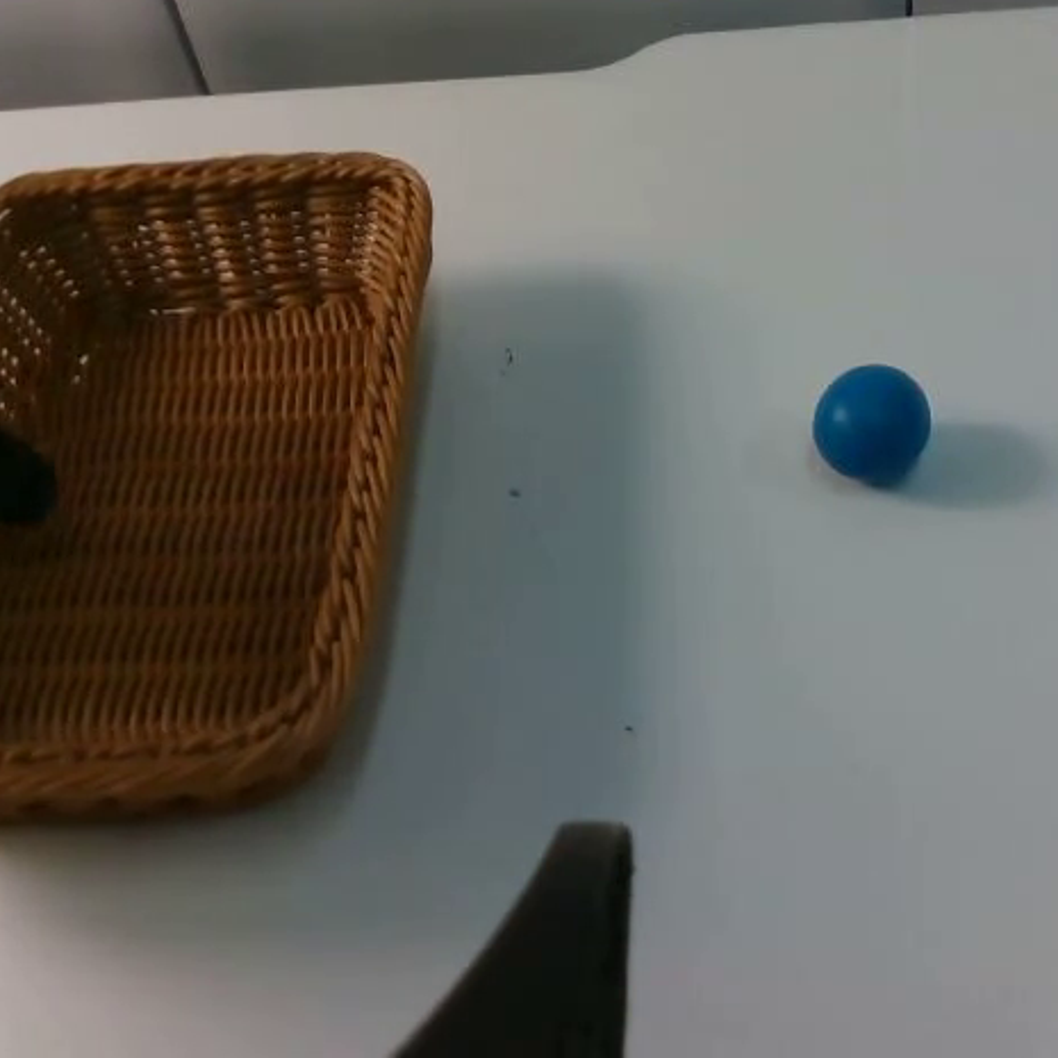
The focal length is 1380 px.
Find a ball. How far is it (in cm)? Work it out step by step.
Position in the image: (874, 422)
Endpoints: (846, 477), (900, 369)
Apparent size = √((900 - 846)² + (477 - 369)²) = 121 px
True size ≈ 4.3 cm
Distance from the camera = focal length × true size / apparent size = 1380 × 4.3 / 121 = 49.0 cm
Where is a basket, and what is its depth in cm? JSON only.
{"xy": [162, 469], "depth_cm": 53.1}
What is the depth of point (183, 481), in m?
0.527
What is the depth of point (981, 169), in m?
0.614
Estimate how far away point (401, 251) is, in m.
0.508
